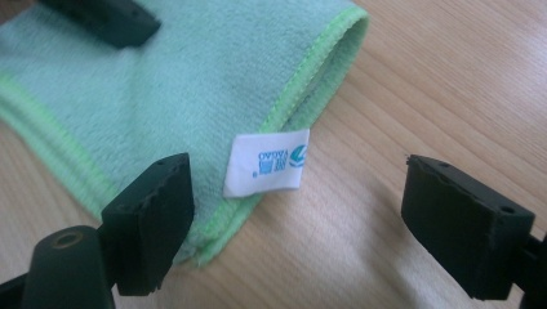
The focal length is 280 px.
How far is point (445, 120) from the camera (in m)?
0.124
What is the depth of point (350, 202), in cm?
10.9
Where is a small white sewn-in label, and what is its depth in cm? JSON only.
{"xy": [268, 155], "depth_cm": 9.2}
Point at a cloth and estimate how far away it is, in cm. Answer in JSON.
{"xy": [236, 72], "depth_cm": 9.9}
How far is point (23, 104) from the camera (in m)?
0.110
